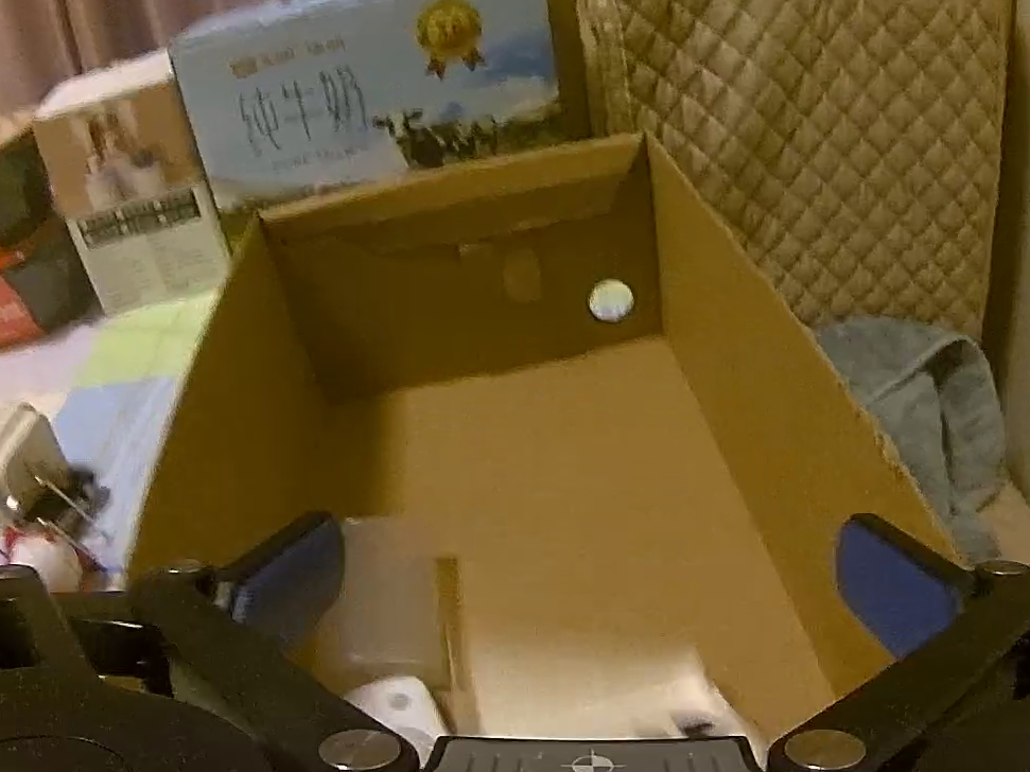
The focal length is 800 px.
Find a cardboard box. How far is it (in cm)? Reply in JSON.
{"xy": [636, 489], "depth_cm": 38.3}
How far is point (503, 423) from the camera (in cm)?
43.0
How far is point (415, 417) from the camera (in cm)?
44.1
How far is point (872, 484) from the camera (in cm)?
21.1
